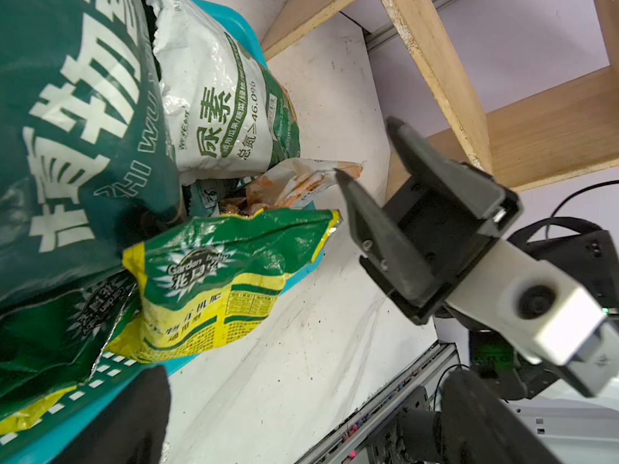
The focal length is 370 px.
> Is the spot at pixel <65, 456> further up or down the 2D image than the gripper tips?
Down.
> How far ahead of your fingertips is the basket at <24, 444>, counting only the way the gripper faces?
Approx. 39 millimetres.
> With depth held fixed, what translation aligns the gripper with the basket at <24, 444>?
Left by 135 millimetres, then down by 91 millimetres.
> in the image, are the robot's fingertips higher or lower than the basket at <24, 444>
Higher.
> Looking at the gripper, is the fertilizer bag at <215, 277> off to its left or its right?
Left.
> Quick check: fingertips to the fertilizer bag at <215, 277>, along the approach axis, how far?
Approx. 72 millimetres.
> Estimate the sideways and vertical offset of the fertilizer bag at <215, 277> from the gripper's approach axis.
Left by 46 millimetres, then down by 26 millimetres.
